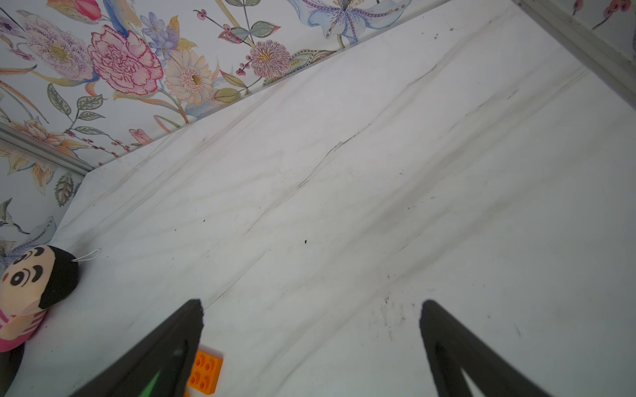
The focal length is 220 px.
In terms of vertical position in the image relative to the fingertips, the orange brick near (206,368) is further down.
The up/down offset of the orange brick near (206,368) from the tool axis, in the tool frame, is 7.9 inches down.
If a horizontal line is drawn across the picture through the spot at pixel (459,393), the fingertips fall above it.
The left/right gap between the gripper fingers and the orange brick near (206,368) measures 4.8 inches left.
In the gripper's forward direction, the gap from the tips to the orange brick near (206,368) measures 3.2 inches.
